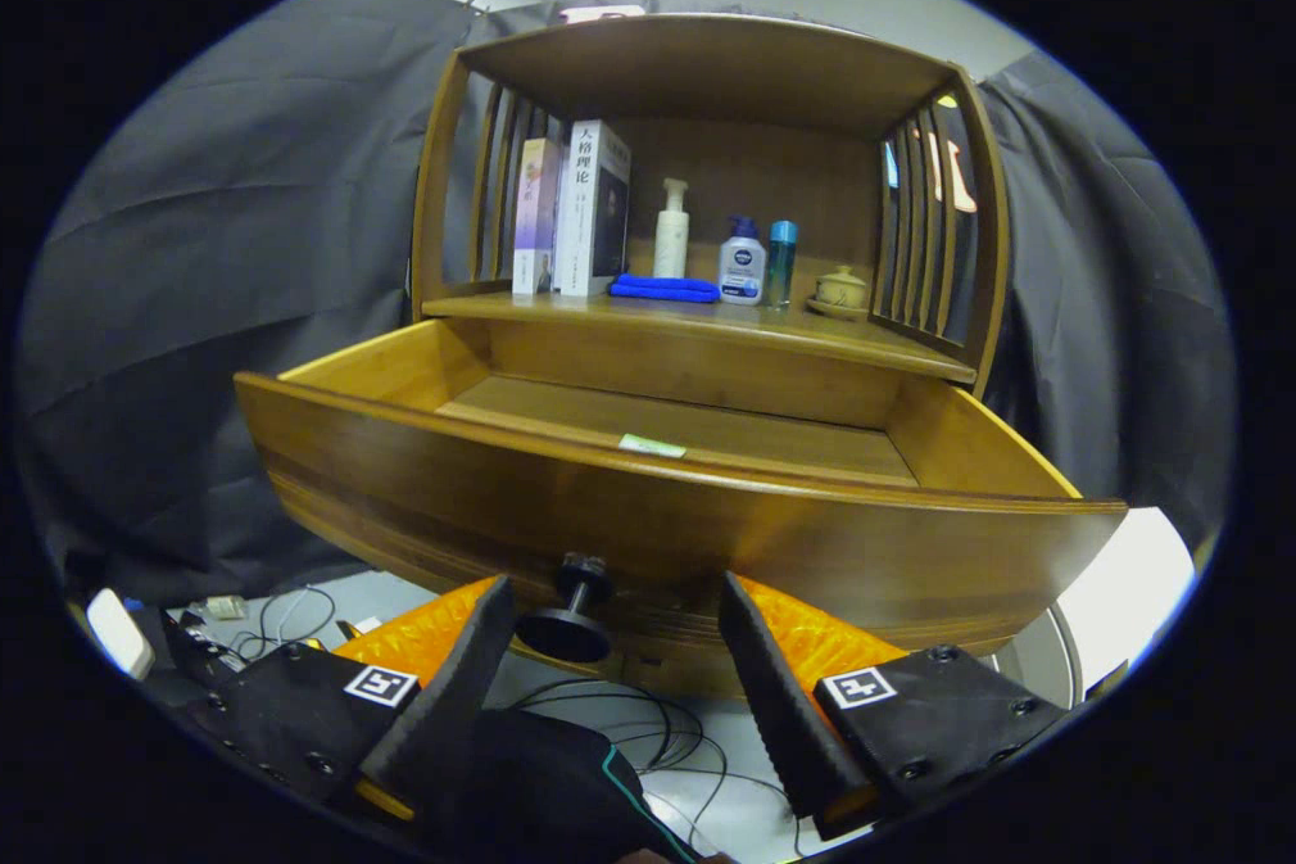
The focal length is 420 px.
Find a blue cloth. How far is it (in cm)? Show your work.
Position in the image: (655, 288)
Endpoints: (612, 283), (717, 292)
Size in pixels = sqrt((717 - 612)^2 + (292 - 283)^2) = 105 px
Actual size ≈ 13.2 cm
Distance = focal length * actual size / size in pixels = 420 * 13.2 / 105 = 52.8 cm
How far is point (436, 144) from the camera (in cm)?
32.1
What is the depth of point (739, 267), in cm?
50.8
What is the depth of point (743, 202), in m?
0.565
